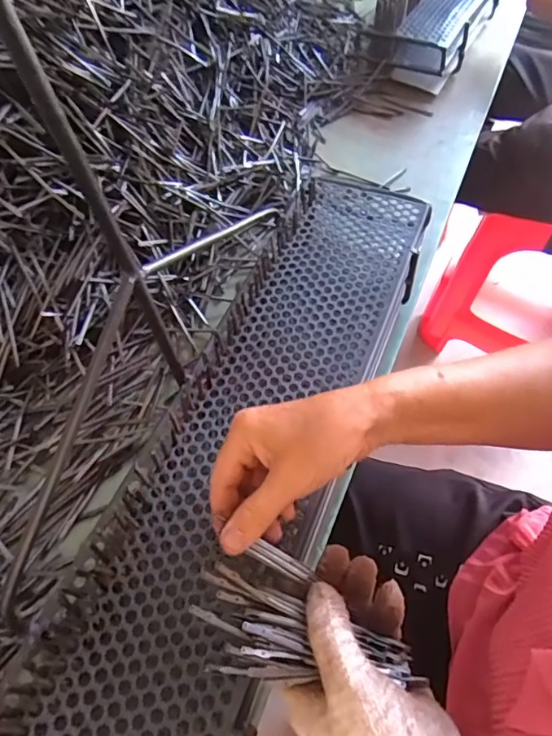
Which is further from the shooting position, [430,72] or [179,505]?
[430,72]

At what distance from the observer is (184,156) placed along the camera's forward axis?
651 mm

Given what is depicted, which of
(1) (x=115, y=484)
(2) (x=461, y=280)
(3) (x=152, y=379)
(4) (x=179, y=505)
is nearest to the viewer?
(4) (x=179, y=505)

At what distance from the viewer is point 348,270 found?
0.50 meters

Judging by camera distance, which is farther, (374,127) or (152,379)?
(374,127)

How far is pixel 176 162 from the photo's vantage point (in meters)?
0.61

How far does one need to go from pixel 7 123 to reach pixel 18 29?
0.35 metres

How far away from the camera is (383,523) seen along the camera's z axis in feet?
1.65

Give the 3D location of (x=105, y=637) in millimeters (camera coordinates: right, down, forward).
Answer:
(-109, 174, 344)

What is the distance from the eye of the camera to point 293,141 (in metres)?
0.73

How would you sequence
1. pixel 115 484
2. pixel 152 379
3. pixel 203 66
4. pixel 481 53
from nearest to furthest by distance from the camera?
pixel 115 484 → pixel 152 379 → pixel 203 66 → pixel 481 53

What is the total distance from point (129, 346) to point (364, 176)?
407 mm

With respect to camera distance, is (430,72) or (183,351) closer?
(183,351)

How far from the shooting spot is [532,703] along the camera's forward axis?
9.80 inches

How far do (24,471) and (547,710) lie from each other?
44.4 centimetres

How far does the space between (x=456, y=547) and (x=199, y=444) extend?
0.26 m

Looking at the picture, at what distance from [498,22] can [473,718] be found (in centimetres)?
112.5

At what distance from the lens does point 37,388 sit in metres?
0.53

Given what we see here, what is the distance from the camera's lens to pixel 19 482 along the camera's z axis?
49.0 centimetres

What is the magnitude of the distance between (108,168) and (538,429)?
481 mm

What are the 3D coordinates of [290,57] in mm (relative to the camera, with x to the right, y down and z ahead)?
(25, -504, 806)

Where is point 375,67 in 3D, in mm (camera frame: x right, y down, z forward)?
(166, -499, 814)

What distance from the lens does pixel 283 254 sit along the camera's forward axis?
518mm
